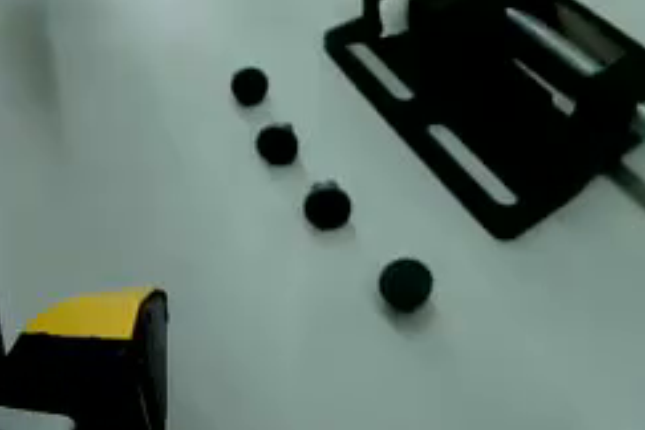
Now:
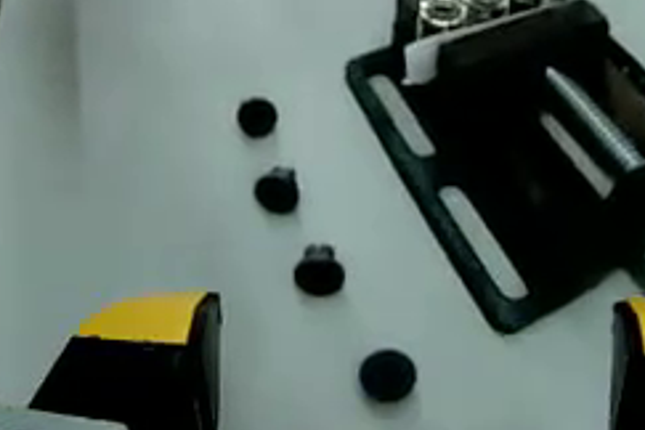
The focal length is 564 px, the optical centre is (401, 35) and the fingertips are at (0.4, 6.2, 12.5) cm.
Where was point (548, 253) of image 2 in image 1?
[531, 167]
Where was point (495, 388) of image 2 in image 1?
[500, 288]
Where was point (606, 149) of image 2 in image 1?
[568, 68]
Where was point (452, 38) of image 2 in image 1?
out of view
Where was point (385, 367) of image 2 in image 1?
[403, 275]
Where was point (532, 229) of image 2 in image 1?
[513, 149]
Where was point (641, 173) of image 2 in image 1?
[599, 78]
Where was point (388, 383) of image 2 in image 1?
[407, 290]
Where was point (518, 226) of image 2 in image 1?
[500, 148]
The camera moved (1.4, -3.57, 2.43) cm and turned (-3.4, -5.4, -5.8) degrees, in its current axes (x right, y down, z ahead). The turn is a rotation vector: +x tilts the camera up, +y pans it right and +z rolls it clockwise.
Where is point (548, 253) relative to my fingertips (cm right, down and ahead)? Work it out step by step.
In image 1: (531, 167)
Lens distortion: too large to triangulate
Depth by eye ≈ 19.7 cm
Right of the camera ≈ 5.6 cm
Down from the camera ≈ 8.2 cm
From the fingertips = (right, down, depth) - fingertips = (5.6, 8.2, 19.7) - (0.4, 6.2, 12.5) = (5.2, 2.0, 7.2) cm
Between the fingers? no
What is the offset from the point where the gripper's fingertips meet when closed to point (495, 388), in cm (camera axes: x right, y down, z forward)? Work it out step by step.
In image 1: (500, 288)
Lens distortion: too large to triangulate
Depth by eye ≈ 16.4 cm
Right of the camera ≈ 3.2 cm
Down from the camera ≈ 12.1 cm
From the fingertips = (right, down, depth) - fingertips = (3.2, 12.1, 16.4) - (0.4, 6.2, 12.5) = (2.8, 5.9, 3.9) cm
Between the fingers? no
